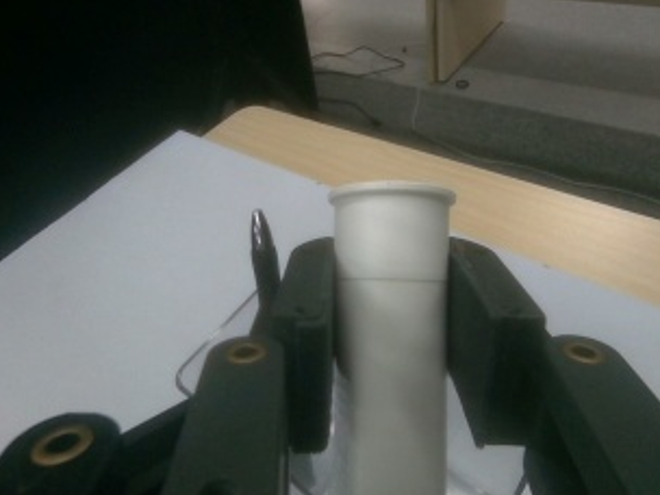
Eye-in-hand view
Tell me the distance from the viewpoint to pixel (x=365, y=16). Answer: 7.2 feet
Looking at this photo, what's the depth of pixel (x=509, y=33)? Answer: 6.2 feet
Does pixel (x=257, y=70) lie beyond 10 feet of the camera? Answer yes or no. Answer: no
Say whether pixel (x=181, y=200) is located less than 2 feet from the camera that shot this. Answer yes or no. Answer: yes
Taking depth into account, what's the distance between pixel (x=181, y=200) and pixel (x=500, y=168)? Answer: 4.6 feet
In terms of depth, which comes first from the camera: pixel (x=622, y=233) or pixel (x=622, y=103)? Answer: pixel (x=622, y=233)
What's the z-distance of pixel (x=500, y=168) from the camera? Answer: 5.3 feet
